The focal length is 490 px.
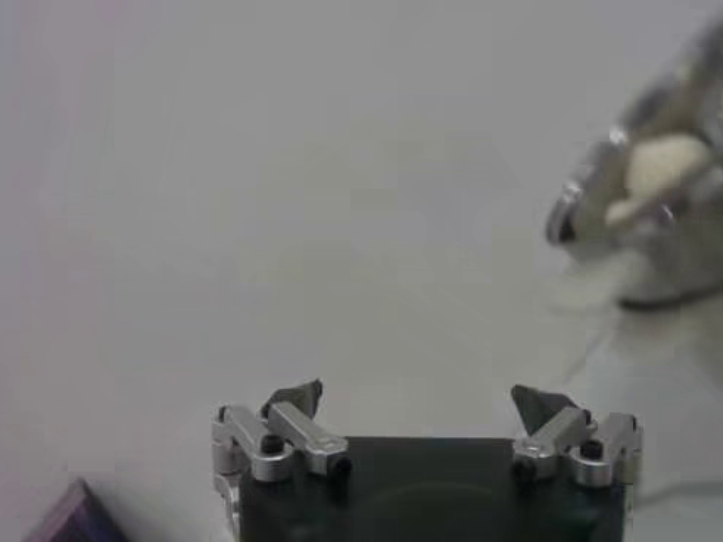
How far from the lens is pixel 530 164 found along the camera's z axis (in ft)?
2.112

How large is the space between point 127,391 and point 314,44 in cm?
57.2

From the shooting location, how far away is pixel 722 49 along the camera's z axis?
1.318 ft

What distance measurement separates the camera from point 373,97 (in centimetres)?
66.2

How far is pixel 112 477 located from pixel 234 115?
57.7cm

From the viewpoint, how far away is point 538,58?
24.63 inches

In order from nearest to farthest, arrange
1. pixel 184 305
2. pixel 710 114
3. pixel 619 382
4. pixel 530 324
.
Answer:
pixel 710 114, pixel 619 382, pixel 530 324, pixel 184 305

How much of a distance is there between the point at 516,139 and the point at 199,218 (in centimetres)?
45.7

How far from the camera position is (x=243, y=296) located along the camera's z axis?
71.4 cm

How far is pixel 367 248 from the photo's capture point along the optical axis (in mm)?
684

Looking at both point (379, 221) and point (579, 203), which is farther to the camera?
point (379, 221)

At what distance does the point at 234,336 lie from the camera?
721mm

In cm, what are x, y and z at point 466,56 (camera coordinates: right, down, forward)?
(14.1, -28.7, 63.9)

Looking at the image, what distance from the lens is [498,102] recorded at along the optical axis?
2.099ft

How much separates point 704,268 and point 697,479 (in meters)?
0.215

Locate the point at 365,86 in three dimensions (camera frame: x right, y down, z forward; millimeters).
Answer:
(7, -251, 662)

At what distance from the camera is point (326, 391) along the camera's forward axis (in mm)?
712

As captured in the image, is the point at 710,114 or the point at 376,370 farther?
the point at 376,370

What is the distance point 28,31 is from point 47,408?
0.550m

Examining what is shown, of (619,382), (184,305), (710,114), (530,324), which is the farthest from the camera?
(184,305)

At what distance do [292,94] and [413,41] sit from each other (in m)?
0.179

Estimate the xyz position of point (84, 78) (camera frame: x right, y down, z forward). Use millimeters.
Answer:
(-390, -271, 713)

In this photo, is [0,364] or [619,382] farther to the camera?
[0,364]
